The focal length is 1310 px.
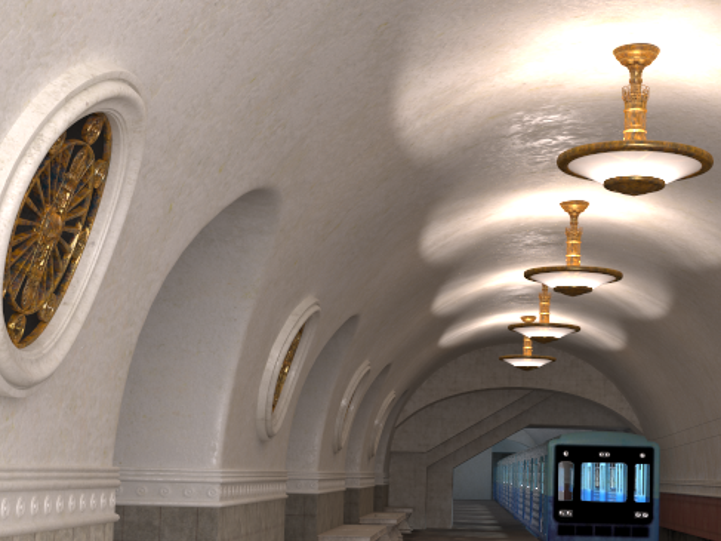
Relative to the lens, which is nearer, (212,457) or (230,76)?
(230,76)

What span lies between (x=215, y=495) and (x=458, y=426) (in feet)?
64.2

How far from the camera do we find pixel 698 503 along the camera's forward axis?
21325mm

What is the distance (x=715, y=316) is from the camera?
51.9ft

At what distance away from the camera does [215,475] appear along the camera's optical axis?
8973mm

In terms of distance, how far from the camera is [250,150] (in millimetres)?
6857

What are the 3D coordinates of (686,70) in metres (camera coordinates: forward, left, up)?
(8.86, -2.21, 1.36)

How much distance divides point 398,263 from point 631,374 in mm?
12234

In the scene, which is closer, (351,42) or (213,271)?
(351,42)

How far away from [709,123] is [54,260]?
20.5ft

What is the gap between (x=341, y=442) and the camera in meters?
16.7

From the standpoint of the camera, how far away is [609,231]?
14589 mm

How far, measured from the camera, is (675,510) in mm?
23572

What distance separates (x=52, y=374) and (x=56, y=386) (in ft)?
0.99

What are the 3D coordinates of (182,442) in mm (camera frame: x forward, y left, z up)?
(9048, 1205, -1174)

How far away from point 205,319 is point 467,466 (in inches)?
2234

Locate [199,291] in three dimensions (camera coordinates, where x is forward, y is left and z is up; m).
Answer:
(8.84, 1.06, -0.14)

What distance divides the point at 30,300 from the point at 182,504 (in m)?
4.40

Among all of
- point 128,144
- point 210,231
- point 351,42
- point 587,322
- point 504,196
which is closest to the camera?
point 128,144

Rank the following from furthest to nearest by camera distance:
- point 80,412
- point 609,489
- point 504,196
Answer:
point 609,489
point 504,196
point 80,412

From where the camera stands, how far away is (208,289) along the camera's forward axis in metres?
8.83

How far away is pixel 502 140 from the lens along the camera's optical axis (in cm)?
1041

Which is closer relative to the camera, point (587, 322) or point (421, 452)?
point (587, 322)
